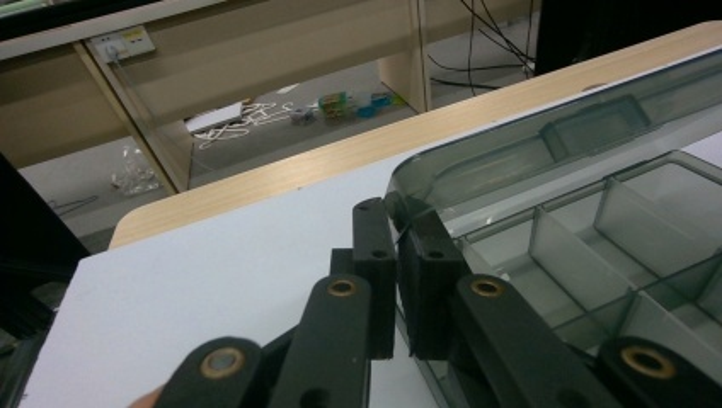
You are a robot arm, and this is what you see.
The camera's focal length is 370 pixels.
**Question:** I need to know which is nearer the camera, the point at (629, 245) or the point at (55, 21).
**Answer:** point at (629, 245)

**Question:** Quick one: depth of the point at (624, 201) in inches? A rough figure will do.
**Answer:** 8

**Question:** between the point at (458, 264) and the point at (75, 89) which is further from camera
**Answer:** point at (75, 89)

**Question:** How much more distant than the point at (31, 50) is the point at (150, 102) in inches? A rough figure will do.
**Answer:** 10

